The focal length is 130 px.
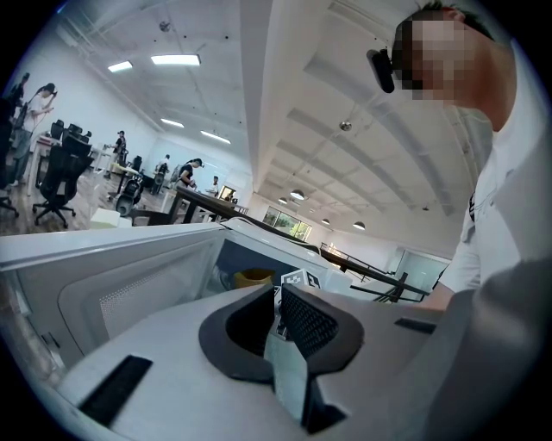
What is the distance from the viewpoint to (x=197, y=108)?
340.6 centimetres

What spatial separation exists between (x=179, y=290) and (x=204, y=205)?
2.642 ft

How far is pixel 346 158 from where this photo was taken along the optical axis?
3.638 m

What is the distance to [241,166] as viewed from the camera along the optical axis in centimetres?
531.5

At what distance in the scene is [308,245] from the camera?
26.29 inches

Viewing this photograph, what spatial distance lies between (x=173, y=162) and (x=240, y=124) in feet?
10.731

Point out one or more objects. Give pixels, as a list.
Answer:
- food container (254, 278)

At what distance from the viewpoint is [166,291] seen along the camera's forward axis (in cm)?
15.3

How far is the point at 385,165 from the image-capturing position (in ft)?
10.036

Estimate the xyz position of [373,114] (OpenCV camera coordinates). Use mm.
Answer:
(1828, -2033, 1769)

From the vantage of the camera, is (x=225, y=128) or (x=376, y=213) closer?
(x=225, y=128)

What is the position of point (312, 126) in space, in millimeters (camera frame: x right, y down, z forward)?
(926, -2532, 3007)

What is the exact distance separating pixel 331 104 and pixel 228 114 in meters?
3.302

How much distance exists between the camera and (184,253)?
0.175m

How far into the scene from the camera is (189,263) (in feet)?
0.674

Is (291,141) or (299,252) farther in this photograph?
(291,141)

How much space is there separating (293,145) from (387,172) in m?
3.275

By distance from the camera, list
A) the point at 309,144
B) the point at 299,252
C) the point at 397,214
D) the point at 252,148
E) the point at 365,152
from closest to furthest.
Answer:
1. the point at 299,252
2. the point at 252,148
3. the point at 365,152
4. the point at 309,144
5. the point at 397,214
